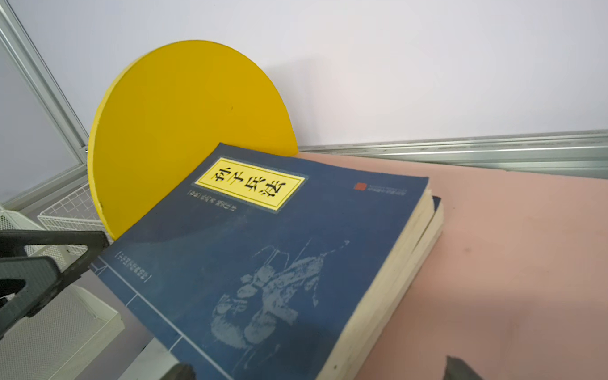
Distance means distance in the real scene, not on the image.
(1) How far is it from point <304, 276> over to point <598, 240>? Answer in a sentence.
Solution: The vector from point <304, 276> to point <598, 240> has a length of 154 millimetres.
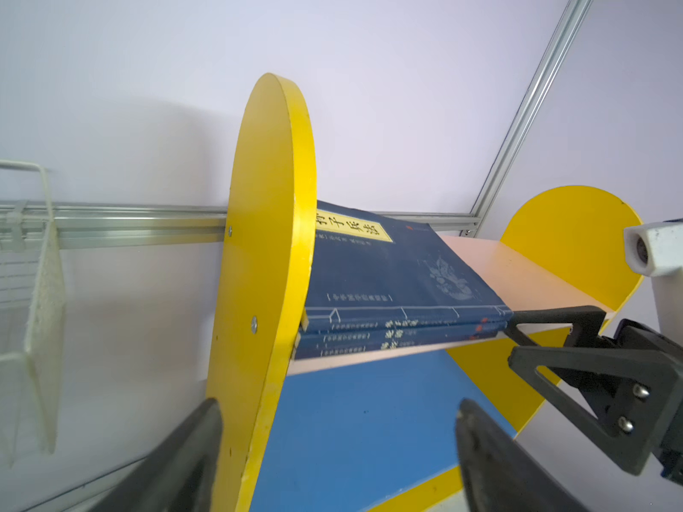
(2) How far is it from point <366, 355> over to point <62, 231>? Answer in a sentence.
Solution: The vector from point <366, 355> to point <62, 231> has a length of 281 millimetres.
